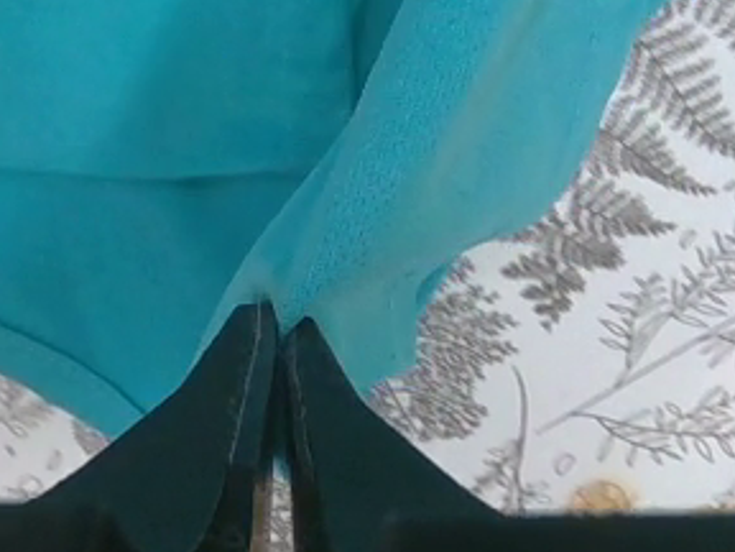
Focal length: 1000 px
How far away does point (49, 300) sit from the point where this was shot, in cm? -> 23.7 centimetres
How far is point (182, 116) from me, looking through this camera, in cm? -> 22.3 centimetres
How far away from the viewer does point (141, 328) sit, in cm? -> 24.4 centimetres
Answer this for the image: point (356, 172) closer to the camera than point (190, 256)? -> yes
